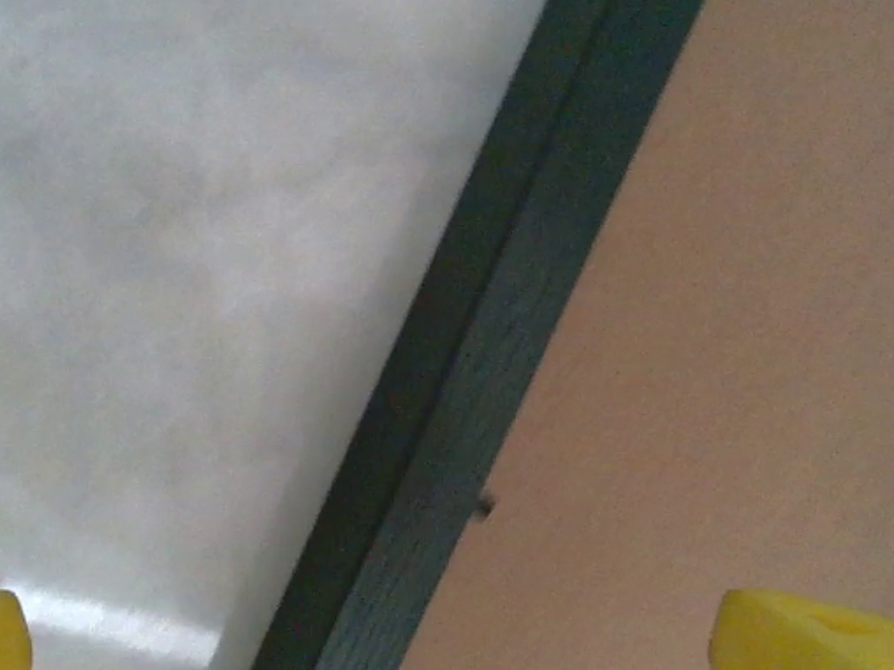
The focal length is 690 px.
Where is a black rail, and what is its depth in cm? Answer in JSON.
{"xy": [463, 417], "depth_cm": 13.3}
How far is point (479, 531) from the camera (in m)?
0.16
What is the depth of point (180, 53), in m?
0.12
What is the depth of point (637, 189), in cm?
15.9
